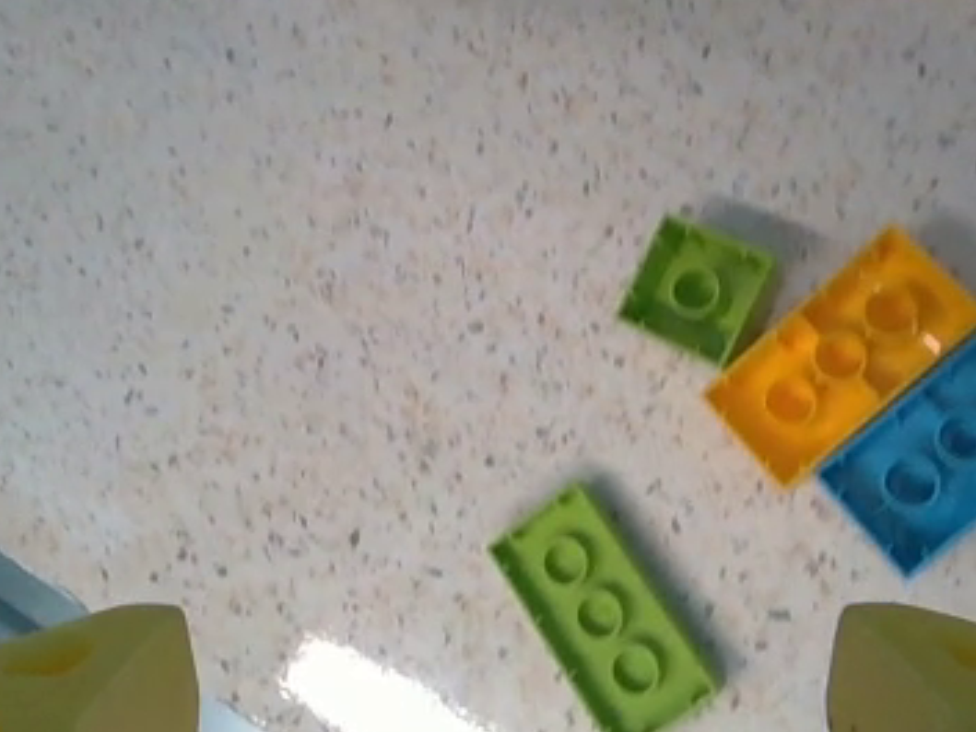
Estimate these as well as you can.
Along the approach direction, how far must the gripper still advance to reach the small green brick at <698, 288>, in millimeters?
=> 181 mm
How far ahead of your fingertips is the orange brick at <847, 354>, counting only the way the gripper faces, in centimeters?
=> 15.7 cm
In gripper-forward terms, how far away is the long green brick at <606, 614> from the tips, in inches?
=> 5.7 in
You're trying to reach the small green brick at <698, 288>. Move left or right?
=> right
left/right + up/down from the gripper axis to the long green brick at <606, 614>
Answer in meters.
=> right 0.028 m and down 0.136 m
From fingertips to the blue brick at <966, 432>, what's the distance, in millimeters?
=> 189 mm
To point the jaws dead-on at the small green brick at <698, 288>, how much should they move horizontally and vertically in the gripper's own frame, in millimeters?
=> right 51 mm and down 60 mm
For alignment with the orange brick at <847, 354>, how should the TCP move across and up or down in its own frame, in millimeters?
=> right 84 mm and down 65 mm
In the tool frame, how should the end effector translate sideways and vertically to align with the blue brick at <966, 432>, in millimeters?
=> right 107 mm and down 74 mm
